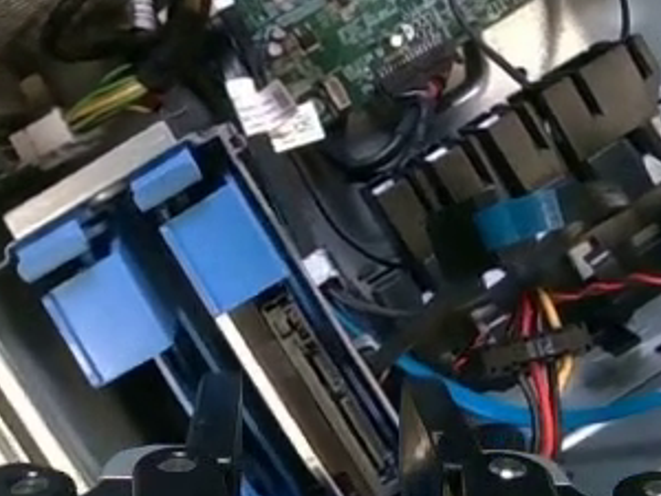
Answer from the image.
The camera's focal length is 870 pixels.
- Can you tell how far the spot at (23, 406) is from the camera? Tell me briefly.
- Depth: 0.194 m.
- Need depth of the spot at (437, 281) from the camera. Tell me briefly.
- Somewhere near 0.277 m.
- Given the spot at (111, 404) and the spot at (47, 393), return the one closer to the camera. Tell me briefly.
- The spot at (47, 393), by the look of it.
- What's the depth to the spot at (276, 382)? Tell me briefly.
- I'd estimate 0.221 m.
- How far do you reckon the spot at (437, 281) is from the spot at (276, 382)? Tell me briefly.
- Straight line: 0.076 m.
